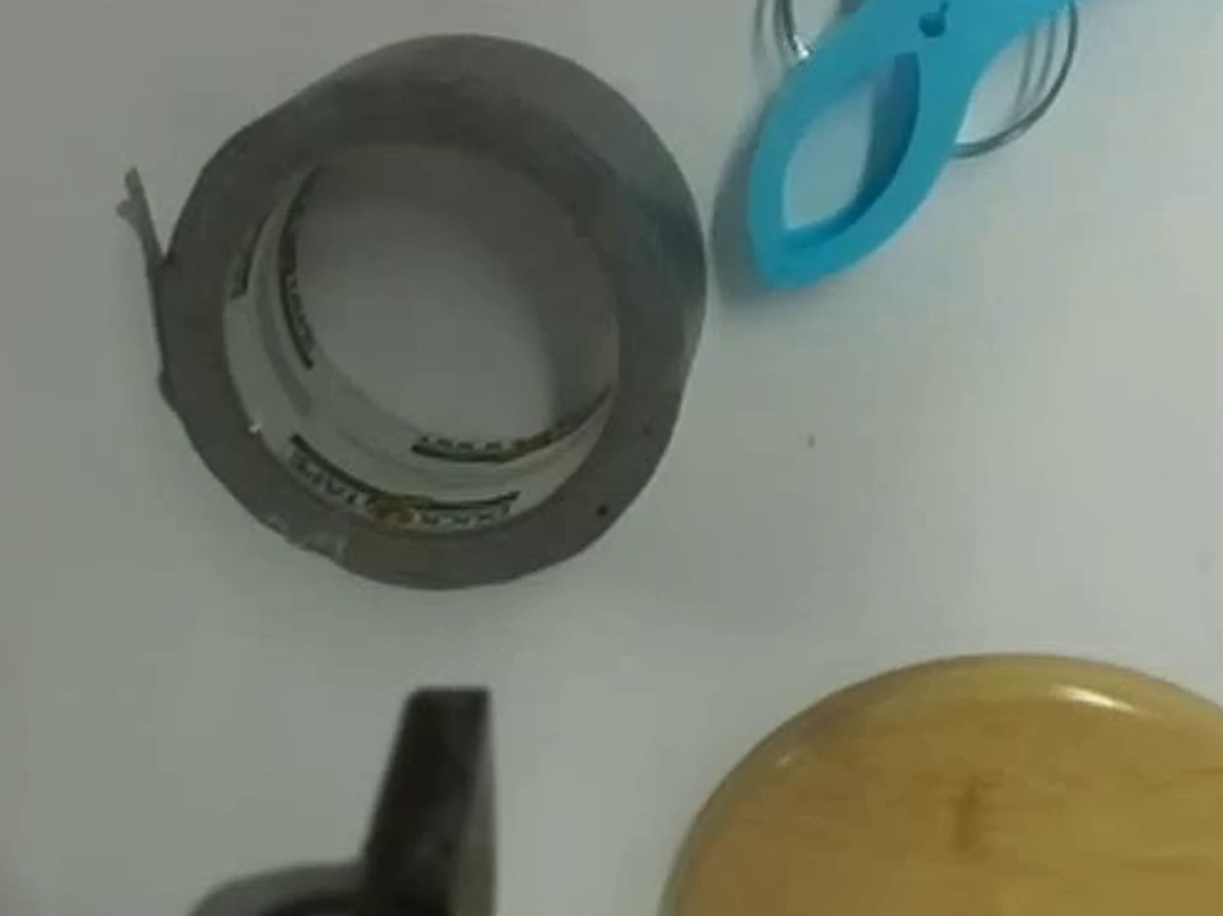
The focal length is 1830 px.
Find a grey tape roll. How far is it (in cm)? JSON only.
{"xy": [423, 507], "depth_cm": 37.2}
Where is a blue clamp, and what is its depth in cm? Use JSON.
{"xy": [954, 3], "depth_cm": 33.4}
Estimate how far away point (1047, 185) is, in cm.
36.5
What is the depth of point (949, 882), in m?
0.41
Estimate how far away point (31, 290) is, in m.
0.40
